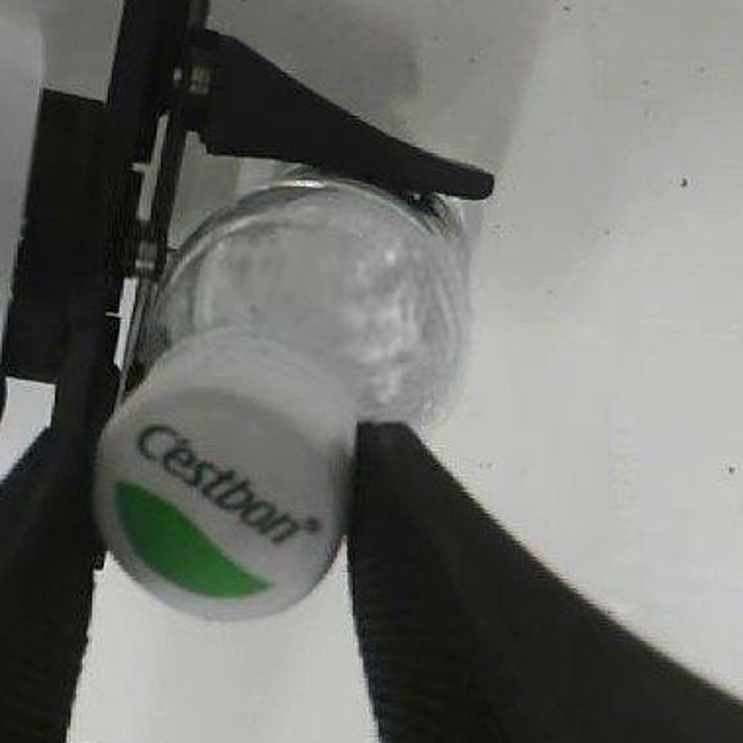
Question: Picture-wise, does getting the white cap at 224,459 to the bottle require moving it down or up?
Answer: up

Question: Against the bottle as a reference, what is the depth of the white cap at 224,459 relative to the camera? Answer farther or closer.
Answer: closer

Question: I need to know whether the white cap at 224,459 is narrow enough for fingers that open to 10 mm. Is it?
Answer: no

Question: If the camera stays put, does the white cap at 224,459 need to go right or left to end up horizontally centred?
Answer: right

